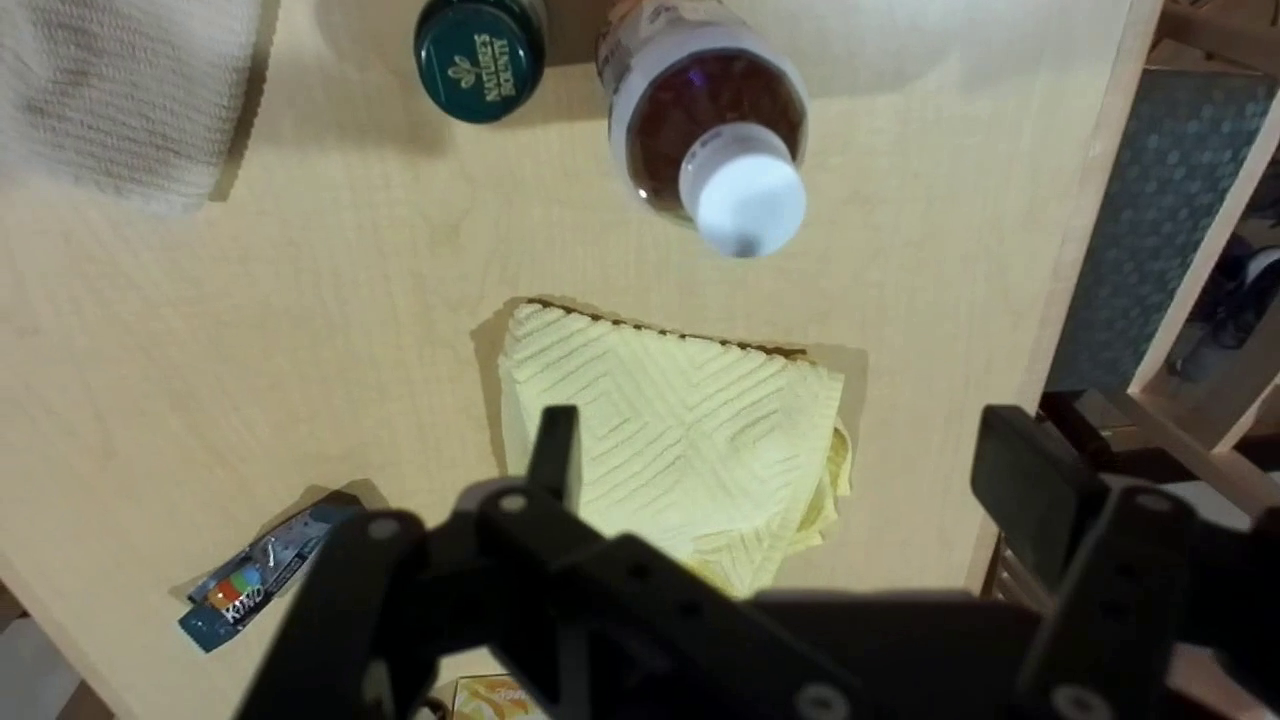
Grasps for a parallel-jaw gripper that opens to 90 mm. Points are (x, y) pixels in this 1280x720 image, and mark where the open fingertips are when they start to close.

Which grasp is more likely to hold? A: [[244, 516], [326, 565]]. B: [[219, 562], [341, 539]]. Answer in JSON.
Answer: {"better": "A", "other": "finger_hits_object"}

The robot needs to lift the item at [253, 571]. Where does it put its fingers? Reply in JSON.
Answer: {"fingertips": [[182, 589], [306, 570]]}

